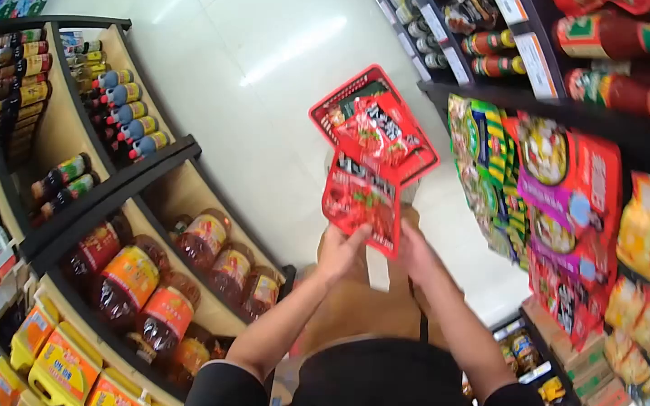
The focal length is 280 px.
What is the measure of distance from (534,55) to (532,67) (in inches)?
0.89

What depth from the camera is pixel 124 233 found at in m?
0.680

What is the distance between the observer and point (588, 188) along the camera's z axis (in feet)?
0.788

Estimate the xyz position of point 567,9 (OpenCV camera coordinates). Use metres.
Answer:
(0.314, -0.264, 0.198)

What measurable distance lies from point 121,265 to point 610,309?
977 millimetres

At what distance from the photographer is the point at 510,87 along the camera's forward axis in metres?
0.453

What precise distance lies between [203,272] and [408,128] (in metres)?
0.886

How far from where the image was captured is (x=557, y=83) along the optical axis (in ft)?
0.820

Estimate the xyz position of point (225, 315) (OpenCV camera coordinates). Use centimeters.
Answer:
(-33.9, 37.0, 83.7)

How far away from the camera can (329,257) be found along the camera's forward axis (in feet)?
1.525

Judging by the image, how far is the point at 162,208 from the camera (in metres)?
0.976

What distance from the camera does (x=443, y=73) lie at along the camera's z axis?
2.531ft

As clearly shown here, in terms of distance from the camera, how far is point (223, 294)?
0.925 meters

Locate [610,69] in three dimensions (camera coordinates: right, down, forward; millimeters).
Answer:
(362, -174, 185)

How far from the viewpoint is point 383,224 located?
51.0 cm
